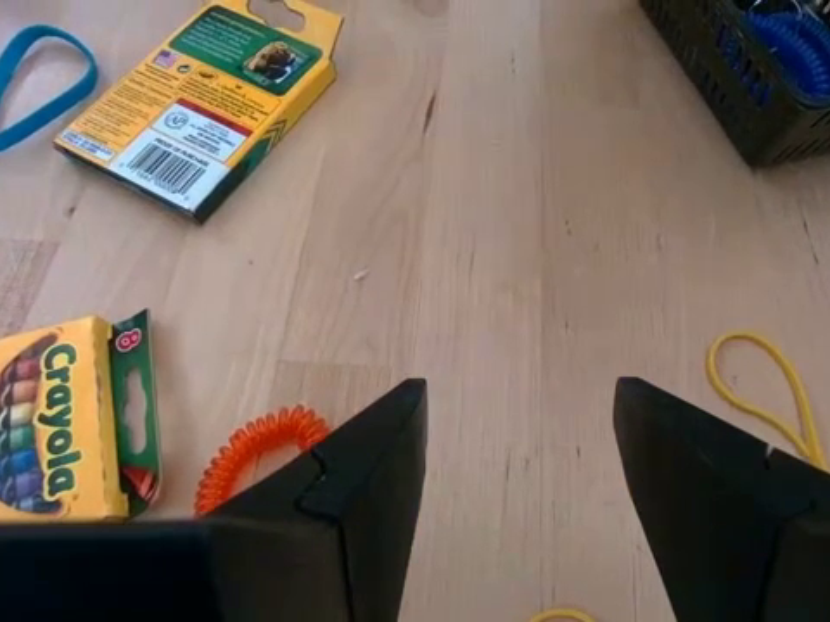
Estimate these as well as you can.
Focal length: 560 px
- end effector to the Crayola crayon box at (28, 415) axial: 5.7 centimetres
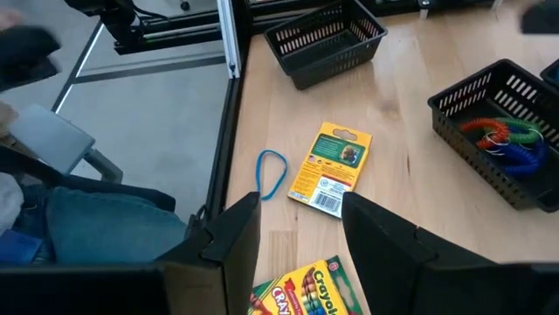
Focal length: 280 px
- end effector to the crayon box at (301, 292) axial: 13.1 centimetres
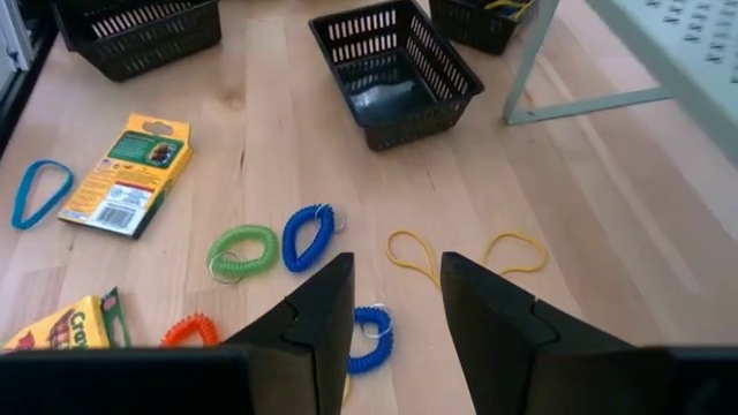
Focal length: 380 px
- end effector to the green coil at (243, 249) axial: 16.9 centimetres
